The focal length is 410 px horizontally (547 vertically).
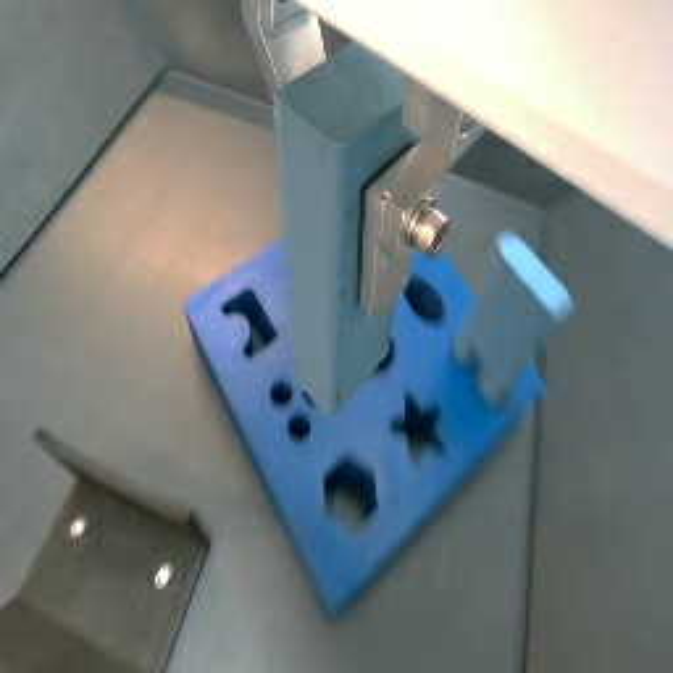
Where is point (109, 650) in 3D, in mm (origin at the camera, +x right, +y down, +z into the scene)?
(-157, 168, 290)

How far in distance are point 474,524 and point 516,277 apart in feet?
0.559

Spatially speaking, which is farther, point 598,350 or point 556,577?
point 598,350

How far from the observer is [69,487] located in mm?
340

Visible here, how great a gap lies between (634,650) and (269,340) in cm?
31.8

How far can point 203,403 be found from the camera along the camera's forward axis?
0.379 metres

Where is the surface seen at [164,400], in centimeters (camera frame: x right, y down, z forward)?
(-15.2, 4.5, 37.8)

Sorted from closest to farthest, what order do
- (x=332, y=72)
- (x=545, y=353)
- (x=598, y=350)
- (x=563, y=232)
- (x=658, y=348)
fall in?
1. (x=332, y=72)
2. (x=658, y=348)
3. (x=598, y=350)
4. (x=545, y=353)
5. (x=563, y=232)

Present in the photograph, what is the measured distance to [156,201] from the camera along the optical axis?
0.478 metres

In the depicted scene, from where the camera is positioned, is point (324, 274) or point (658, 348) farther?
point (658, 348)

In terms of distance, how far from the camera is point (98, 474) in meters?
0.289

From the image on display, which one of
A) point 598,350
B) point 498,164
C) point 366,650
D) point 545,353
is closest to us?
point 366,650

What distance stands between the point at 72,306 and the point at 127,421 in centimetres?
12.2

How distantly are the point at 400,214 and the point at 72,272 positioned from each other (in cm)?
43.0

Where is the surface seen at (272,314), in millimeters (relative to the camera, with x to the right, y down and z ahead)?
(-50, -15, 364)

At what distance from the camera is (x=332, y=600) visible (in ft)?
0.898

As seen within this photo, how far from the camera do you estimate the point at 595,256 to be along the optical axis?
1.387ft

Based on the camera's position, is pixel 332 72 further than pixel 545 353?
No

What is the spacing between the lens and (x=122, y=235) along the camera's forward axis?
1.488 ft

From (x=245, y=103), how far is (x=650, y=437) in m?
0.530

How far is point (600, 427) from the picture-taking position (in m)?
0.343

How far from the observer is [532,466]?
37.4 cm

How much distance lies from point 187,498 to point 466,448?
23.1 centimetres
